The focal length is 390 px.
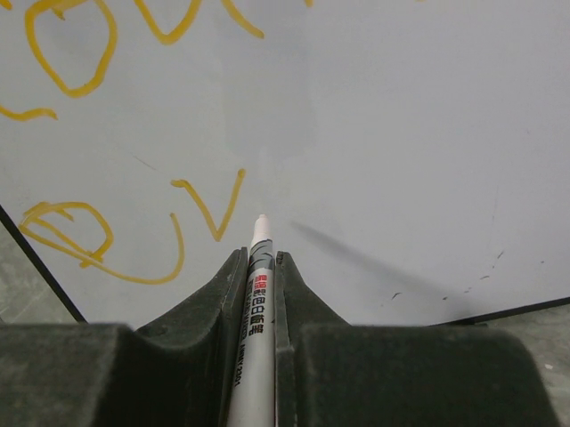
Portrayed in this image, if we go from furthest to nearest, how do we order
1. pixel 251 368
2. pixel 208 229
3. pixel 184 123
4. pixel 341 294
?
pixel 341 294
pixel 208 229
pixel 184 123
pixel 251 368

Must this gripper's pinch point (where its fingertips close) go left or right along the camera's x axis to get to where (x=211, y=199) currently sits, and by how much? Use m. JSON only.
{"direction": "left", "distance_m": 0.030}

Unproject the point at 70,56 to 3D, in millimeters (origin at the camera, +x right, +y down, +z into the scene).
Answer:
(-94, -69, 165)

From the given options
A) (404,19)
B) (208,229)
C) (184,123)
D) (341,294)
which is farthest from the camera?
(341,294)

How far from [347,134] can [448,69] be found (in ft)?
0.171

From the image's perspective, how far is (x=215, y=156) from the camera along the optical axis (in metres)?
0.190

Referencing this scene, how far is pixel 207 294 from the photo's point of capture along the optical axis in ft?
0.324

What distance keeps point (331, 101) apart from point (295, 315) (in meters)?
0.120

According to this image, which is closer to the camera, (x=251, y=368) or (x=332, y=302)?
(x=251, y=368)

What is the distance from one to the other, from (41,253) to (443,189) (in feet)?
0.746

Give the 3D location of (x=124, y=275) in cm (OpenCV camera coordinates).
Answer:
(-9.6, 3.7, 22.8)

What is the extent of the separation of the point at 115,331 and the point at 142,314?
0.227 m

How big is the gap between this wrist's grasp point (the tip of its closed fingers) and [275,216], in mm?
62

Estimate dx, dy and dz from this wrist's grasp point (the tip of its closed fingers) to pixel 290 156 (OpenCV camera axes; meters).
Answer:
(0.011, -0.046, 0.042)

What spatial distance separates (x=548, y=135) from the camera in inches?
7.45

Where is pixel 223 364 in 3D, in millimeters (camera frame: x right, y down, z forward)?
(-13, 31, 79)

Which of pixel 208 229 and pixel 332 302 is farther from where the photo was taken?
pixel 332 302

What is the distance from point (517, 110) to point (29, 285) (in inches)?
16.05

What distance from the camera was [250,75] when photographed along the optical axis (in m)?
0.172

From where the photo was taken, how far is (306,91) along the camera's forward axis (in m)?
0.176

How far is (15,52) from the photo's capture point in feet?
0.537

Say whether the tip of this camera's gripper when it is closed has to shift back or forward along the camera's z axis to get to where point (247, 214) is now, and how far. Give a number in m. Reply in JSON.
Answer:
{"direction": "forward", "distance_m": 0.059}

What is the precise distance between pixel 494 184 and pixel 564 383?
149 mm

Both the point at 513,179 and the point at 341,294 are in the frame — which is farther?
the point at 341,294

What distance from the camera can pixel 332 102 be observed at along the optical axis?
0.179 meters

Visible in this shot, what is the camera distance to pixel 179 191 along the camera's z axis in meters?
0.200

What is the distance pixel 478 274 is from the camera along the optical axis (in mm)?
233
